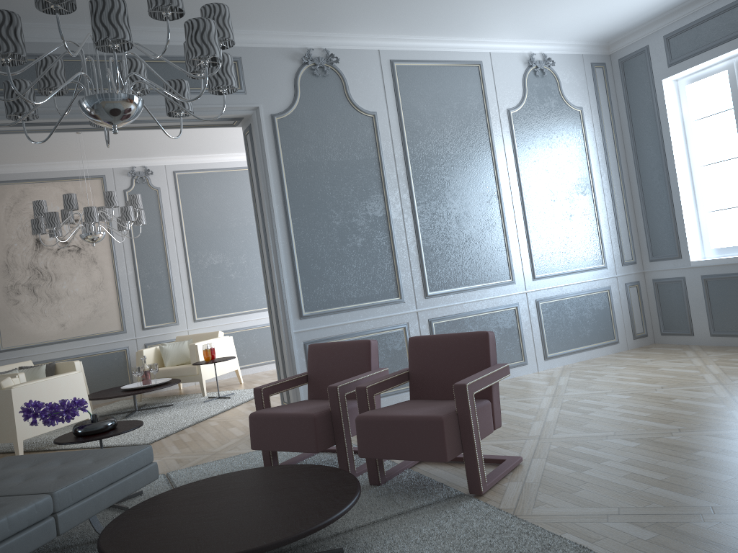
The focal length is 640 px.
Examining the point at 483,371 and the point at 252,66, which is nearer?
the point at 483,371

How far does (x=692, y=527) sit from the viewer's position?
2.06m

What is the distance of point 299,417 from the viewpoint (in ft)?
9.93

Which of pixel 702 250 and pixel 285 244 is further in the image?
pixel 702 250

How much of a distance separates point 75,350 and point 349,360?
4.86 meters

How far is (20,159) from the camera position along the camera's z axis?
6.80m

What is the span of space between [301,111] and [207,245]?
3685mm

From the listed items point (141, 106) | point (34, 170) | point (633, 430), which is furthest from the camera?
point (34, 170)

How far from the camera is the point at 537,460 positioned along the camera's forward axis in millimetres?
2963

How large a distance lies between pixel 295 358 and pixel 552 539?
2.54 metres

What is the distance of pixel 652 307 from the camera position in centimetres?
575

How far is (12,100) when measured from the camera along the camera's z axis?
2391 millimetres

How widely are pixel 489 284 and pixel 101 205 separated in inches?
185

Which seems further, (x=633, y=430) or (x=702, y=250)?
(x=702, y=250)

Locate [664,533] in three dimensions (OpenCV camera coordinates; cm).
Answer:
(95, 86, 205)

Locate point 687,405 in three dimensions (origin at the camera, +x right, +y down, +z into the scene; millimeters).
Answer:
(1768, 775, 3543)

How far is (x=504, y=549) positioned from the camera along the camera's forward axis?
81.8 inches

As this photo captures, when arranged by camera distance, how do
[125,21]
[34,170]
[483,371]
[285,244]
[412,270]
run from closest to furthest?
[125,21], [483,371], [285,244], [412,270], [34,170]

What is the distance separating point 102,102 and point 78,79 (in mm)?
345

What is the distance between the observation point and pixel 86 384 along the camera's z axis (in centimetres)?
657

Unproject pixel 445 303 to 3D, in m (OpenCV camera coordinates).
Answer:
(0.58, 0.29, 4.91)

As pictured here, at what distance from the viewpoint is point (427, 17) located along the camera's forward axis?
4.58 meters

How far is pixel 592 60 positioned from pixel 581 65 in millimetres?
151
